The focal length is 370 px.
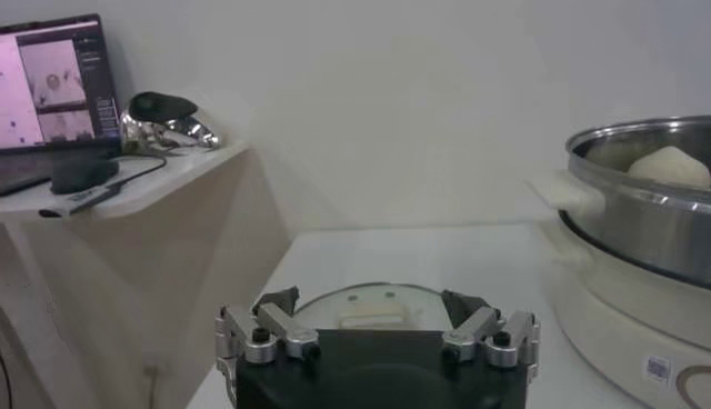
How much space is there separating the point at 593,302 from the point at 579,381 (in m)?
0.087

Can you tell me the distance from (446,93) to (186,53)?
496 millimetres

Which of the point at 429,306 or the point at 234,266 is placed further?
the point at 234,266

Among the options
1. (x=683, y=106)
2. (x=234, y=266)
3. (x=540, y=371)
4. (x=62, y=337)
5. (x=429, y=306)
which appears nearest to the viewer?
(x=540, y=371)

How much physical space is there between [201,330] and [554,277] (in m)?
0.839

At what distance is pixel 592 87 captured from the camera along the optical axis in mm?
600

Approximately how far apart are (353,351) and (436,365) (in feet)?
0.109

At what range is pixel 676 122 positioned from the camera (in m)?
0.425

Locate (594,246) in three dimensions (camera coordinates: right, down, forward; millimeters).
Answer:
(218, 37, 333)

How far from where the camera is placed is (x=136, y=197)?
455mm

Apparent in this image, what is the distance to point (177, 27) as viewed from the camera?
2.227 ft

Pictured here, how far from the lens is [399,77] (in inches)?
25.40

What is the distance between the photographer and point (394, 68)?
0.642m

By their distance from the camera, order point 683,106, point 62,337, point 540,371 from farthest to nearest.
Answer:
point 62,337 > point 683,106 > point 540,371

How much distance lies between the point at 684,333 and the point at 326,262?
0.478 meters

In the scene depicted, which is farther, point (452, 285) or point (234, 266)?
point (234, 266)

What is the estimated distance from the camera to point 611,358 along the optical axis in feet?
1.153

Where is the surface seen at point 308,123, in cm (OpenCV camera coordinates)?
(-9.5, -15.7, 70.3)

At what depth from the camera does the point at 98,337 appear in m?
1.030

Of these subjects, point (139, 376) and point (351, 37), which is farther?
point (139, 376)

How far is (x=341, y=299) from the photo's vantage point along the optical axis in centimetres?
53.5

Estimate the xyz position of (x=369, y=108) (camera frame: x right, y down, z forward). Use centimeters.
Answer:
(2.2, -17.9, 67.4)

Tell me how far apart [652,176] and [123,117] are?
0.821m
